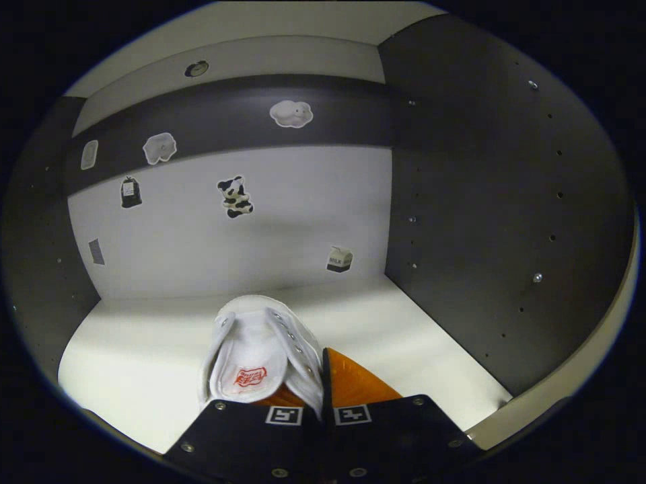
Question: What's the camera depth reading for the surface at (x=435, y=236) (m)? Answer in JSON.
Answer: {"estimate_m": 0.220}

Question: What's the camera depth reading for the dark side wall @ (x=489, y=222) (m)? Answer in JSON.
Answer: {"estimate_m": 0.141}

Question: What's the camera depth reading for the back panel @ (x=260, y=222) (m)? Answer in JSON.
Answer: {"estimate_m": 0.257}

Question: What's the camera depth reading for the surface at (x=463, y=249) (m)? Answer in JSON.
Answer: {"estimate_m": 0.177}

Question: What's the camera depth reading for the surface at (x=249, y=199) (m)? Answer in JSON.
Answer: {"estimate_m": 0.242}

